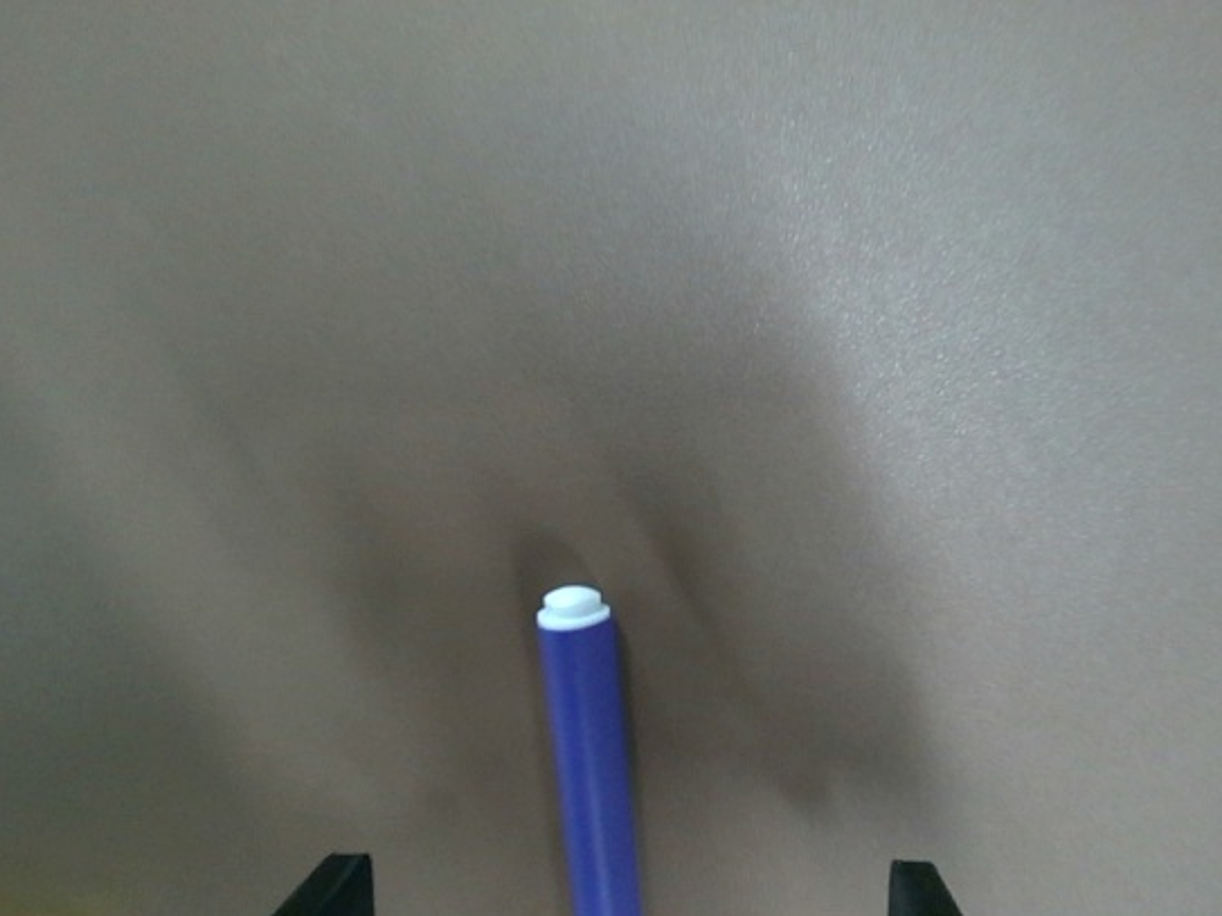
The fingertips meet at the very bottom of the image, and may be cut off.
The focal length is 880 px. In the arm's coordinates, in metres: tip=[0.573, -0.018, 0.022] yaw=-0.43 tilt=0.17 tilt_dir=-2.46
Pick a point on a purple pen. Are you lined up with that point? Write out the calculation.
Purple pen: pixel (590, 842)
Where the gripper would land: (652, 796)
Offset right in the picture ≈ -0.013 m
Offset up in the picture ≈ -0.007 m
Picture right, in the arm's axes = (cos(yaw), sin(yaw)) = (cos(-0.43), sin(-0.43)) = (0.909, -0.417)
Picture up, in the arm's axes = (-sin(yaw), cos(yaw)) = (0.417, 0.909)
Move = offset right * picture right + offset up * picture up = -0.013 * (0.909, -0.417) + (-0.007) * (0.417, 0.909) = (-0.015, -0.001) m
Goal = tip + move = (0.573, -0.018) + (-0.015, -0.001) = (0.558, -0.019) m
Distance to move = sqrt((-0.015)^2 + (-0.001)^2) = 0.015 m
Lined up (within 0.02 m)? 0.015 < 0.02, so yes
